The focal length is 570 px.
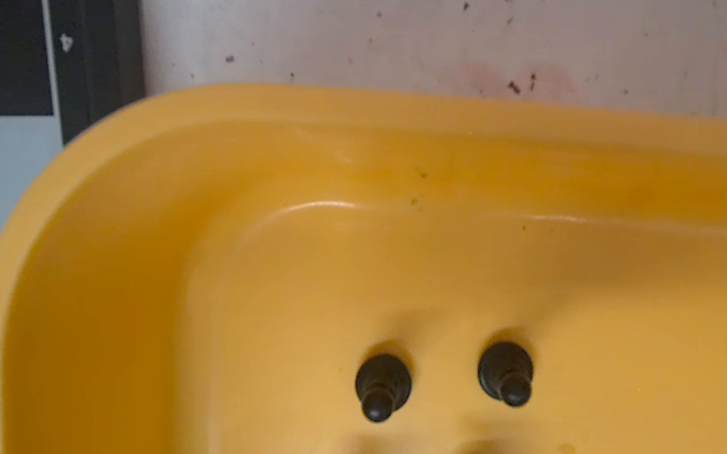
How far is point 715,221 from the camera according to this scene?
0.482ft

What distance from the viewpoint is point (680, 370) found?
15.1 cm

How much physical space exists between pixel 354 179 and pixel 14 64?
3.30 inches

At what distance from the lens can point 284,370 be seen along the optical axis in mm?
163

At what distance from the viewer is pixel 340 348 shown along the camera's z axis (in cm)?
16.1

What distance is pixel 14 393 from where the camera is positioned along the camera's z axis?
110mm

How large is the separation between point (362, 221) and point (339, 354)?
0.036m

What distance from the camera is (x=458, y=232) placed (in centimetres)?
15.5

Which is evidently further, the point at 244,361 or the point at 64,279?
the point at 244,361

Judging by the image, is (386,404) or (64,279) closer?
(64,279)

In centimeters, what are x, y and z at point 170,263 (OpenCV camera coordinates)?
(-4.8, 1.0, 15.5)

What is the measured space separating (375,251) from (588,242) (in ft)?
0.193

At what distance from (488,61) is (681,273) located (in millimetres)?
77

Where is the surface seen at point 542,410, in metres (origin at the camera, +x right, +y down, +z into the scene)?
(0.052, 0.050, 0.156)

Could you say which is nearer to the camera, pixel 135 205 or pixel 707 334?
pixel 135 205

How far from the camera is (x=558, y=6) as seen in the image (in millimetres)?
155

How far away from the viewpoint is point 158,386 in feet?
0.515

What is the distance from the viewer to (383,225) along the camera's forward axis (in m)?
0.157

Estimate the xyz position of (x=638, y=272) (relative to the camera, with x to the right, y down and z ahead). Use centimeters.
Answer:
(7.7, 1.2, 15.1)

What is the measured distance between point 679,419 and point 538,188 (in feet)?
0.252

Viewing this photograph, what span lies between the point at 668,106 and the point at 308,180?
0.100 meters
